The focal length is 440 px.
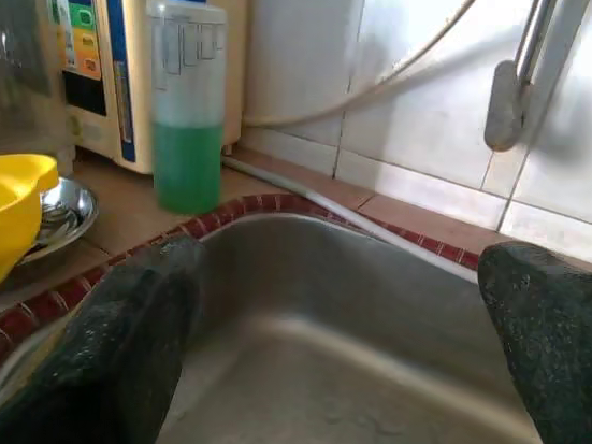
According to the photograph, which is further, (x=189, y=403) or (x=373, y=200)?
(x=373, y=200)

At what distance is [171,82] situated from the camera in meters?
0.339

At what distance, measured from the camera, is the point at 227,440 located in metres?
0.374

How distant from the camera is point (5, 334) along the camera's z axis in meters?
0.252

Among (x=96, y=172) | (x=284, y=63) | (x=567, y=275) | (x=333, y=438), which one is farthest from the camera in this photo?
(x=284, y=63)

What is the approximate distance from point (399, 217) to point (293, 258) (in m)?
0.117

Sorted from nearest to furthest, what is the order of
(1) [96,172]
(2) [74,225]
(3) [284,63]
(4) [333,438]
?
(2) [74,225] < (4) [333,438] < (1) [96,172] < (3) [284,63]

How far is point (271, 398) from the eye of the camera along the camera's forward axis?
41.7 centimetres

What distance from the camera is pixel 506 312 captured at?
0.086 meters

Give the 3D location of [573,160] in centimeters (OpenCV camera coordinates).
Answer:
(25.3, -5.6, 38.4)

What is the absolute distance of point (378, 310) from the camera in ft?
1.412

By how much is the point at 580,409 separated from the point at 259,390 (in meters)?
0.392

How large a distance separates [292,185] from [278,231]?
5.4 cm

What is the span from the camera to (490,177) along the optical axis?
42.5 cm

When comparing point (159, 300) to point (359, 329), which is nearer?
point (159, 300)

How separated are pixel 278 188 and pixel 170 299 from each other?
395 mm

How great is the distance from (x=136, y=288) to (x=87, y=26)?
38.2cm

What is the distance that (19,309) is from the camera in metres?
0.266

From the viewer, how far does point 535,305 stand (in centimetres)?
7.6

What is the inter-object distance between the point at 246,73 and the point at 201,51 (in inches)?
7.79

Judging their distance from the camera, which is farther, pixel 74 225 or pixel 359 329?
pixel 359 329

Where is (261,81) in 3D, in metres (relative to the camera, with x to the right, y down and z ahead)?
(-0.041, -0.169, 0.517)

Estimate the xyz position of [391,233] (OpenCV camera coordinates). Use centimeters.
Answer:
(9.1, 1.1, 40.7)
